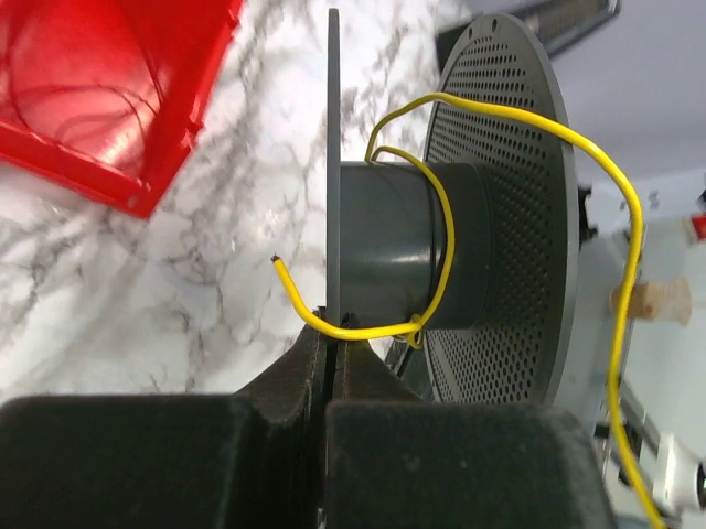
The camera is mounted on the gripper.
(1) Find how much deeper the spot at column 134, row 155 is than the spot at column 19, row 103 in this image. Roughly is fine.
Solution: 4 cm
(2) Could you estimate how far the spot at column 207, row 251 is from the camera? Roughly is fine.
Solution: 36 cm
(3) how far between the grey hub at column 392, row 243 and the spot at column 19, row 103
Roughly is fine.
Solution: 28 cm
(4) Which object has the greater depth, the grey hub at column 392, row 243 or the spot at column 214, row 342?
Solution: The spot at column 214, row 342
